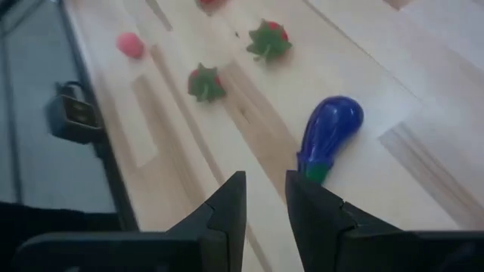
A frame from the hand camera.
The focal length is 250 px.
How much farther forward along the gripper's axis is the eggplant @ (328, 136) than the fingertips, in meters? 0.07
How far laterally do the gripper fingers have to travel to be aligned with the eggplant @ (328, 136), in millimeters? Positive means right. 52
